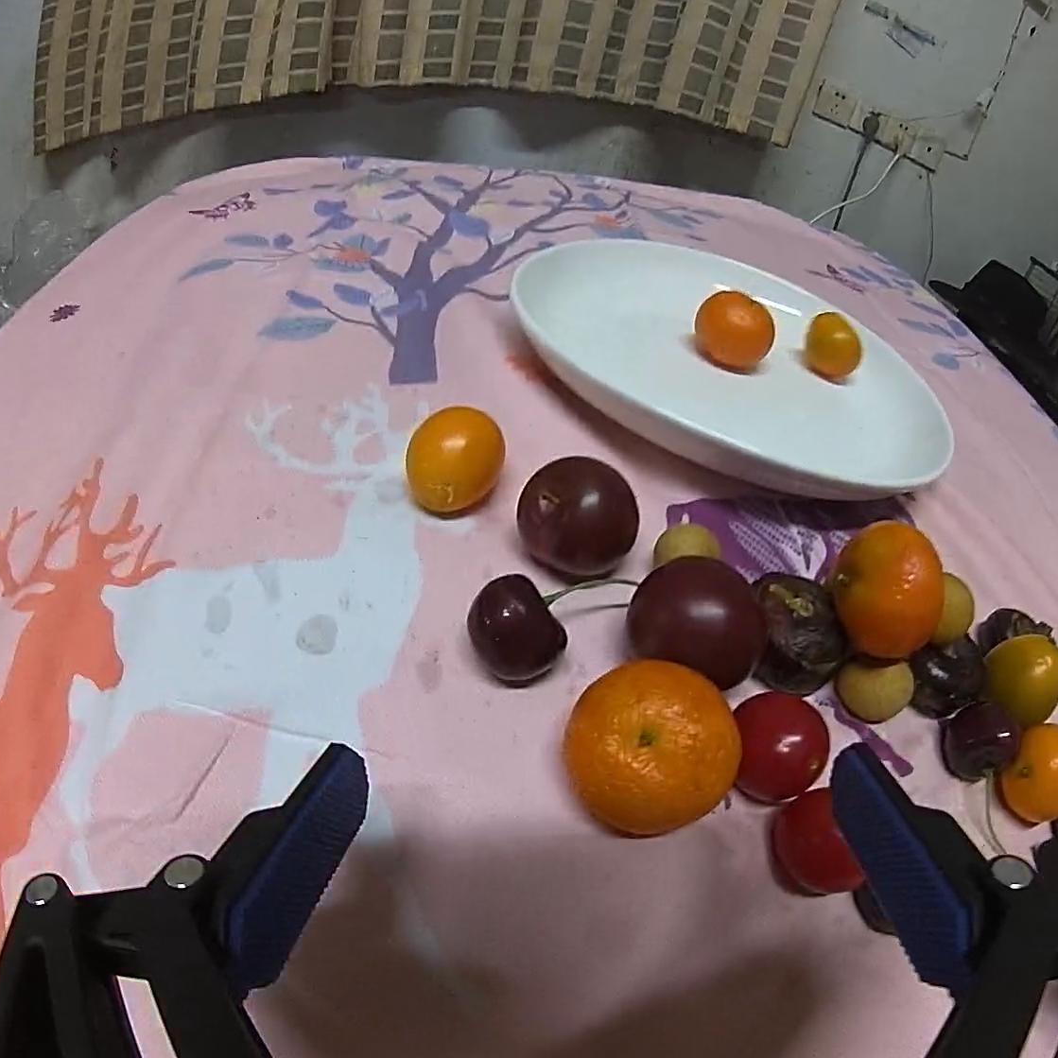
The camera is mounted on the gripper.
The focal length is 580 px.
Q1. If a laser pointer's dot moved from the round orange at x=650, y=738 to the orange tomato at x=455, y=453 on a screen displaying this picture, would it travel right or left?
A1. left

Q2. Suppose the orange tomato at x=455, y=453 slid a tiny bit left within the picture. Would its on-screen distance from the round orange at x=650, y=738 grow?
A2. yes

